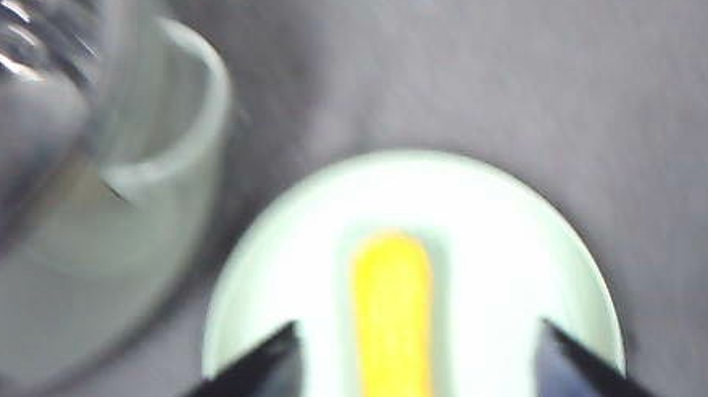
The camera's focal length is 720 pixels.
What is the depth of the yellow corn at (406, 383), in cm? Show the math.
Actual size ≈ 3.2 cm
Opposite edges: (361, 385), (431, 382)
Apparent size = sqrt((431 - 361)^2 + (385 - 382)^2) = 70 px
Distance = focal length * actual size / apparent size = 720 * 3.2 / 70 = 32.9 cm
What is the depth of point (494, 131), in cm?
42.3
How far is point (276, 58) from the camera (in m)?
0.446
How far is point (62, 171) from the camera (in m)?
0.266
